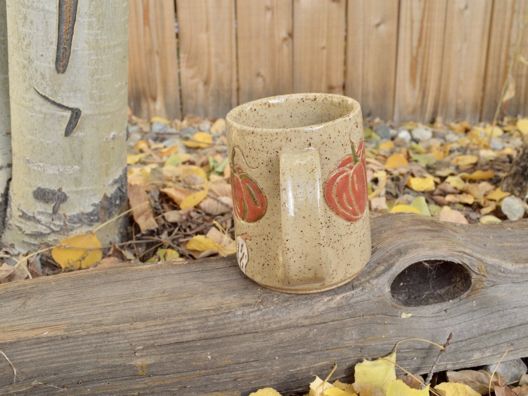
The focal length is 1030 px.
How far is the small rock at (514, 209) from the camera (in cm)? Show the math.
Opposite edges: (513, 195), (513, 220)
True span ≈ 2.3 cm
Span in pixels = 220 - 195 = 25 px
Depth = focal length × true span / span in pixels = 1030 × 2.3 / 25 = 94.8 cm
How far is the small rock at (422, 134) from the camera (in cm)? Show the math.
Opposite edges: (410, 133), (432, 133)
True span ≈ 2.5 cm
Span in pixels = 432 - 410 = 22 px
Depth = focal length × true span / span in pixels = 1030 × 2.5 / 22 = 117.0 cm
